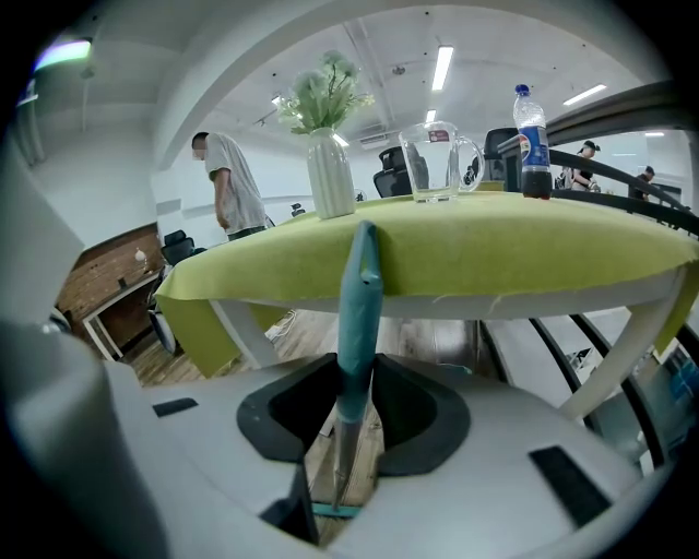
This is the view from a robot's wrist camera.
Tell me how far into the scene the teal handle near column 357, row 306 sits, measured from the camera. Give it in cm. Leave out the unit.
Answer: 8.1
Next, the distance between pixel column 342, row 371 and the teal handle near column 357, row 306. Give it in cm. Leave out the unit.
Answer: 4.5
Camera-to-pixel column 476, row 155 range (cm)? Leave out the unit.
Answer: 16.3
